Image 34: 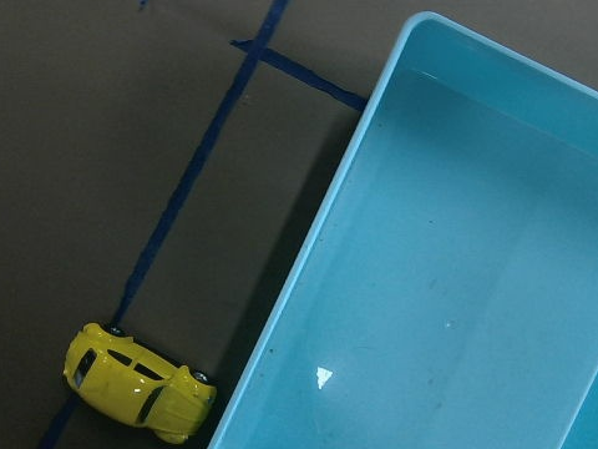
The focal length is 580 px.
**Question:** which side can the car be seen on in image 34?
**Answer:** left

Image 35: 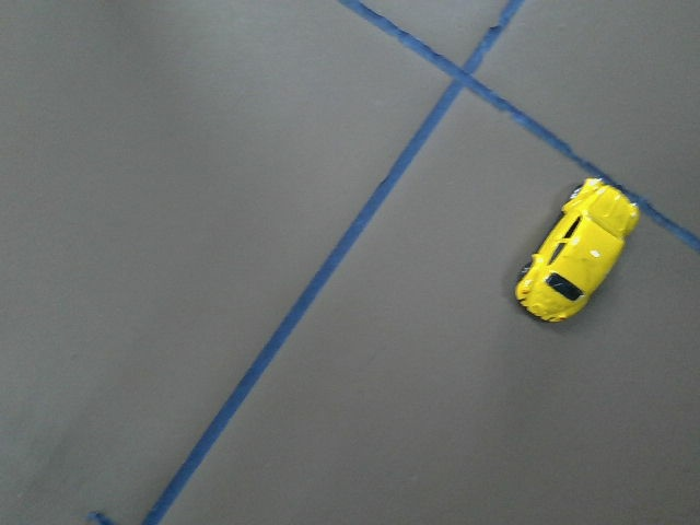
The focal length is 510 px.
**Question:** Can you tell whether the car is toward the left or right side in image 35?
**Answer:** right

